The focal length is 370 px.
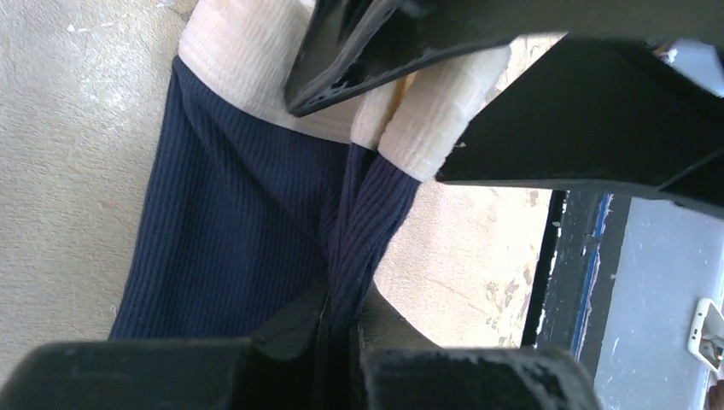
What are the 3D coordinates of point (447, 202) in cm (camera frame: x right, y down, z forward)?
(4.6, -0.2, 20.9)

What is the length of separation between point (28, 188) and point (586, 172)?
0.160m

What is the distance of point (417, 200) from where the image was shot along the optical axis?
195 millimetres

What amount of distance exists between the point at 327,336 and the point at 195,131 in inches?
3.29

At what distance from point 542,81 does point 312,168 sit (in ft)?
0.276

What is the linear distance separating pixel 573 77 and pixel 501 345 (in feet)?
0.657

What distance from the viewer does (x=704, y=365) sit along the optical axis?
1.809ft

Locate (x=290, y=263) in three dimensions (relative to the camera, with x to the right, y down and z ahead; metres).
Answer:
(-0.030, 0.022, 0.143)

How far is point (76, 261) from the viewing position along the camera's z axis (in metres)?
0.113

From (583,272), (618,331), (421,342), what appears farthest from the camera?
(618,331)

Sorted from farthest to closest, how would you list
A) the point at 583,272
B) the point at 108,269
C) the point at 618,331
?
the point at 618,331, the point at 583,272, the point at 108,269

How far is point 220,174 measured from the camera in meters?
0.129

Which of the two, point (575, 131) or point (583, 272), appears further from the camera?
point (583, 272)

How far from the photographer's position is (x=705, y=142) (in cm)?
8.7

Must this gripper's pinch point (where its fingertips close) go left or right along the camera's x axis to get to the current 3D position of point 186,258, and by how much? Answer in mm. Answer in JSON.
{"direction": "left", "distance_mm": 55}

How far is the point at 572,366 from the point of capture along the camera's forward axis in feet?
0.107

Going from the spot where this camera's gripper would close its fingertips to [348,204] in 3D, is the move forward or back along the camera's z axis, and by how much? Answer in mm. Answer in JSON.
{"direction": "back", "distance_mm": 51}

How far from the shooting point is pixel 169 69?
0.122 m

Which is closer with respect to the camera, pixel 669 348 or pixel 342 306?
pixel 342 306

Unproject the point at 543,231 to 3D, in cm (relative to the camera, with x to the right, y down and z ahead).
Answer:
(13.2, 1.8, 27.4)

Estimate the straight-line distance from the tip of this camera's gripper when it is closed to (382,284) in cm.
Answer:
4.4

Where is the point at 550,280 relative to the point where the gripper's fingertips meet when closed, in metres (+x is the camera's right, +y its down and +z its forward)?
(0.149, 0.032, 0.134)

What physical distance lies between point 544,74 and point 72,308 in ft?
0.549

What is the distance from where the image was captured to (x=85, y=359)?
0.032m

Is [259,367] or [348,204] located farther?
[348,204]

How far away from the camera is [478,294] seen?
0.234 m

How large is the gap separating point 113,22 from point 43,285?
0.270 ft
